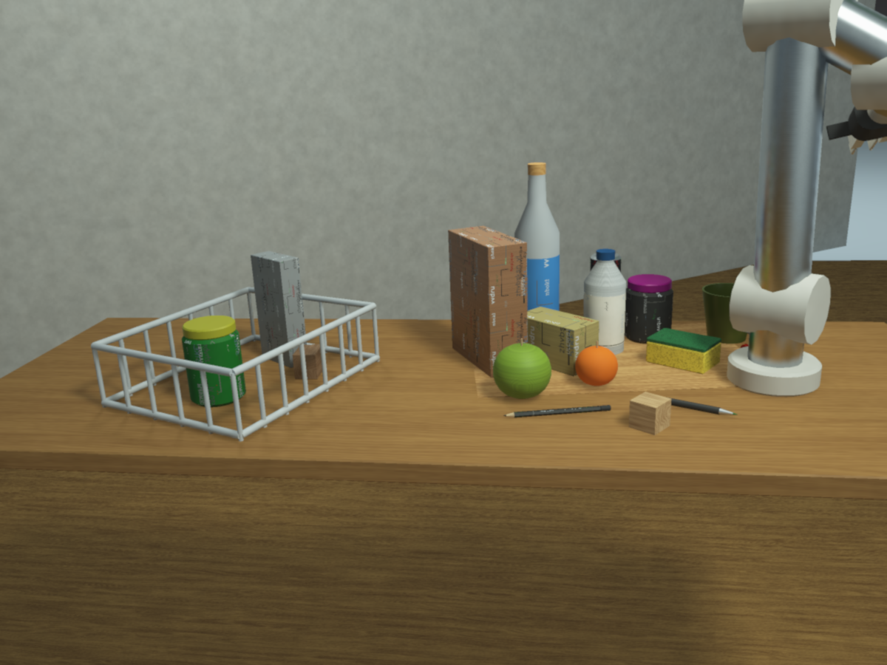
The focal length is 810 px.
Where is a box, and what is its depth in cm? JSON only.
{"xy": [278, 301], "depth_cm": 129.6}
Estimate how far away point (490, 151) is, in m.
4.36
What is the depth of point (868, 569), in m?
2.27
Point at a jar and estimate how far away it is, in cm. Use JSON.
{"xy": [647, 306], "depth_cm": 133.7}
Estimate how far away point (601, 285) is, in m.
1.28
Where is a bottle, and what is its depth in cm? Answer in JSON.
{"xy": [606, 300], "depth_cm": 128.9}
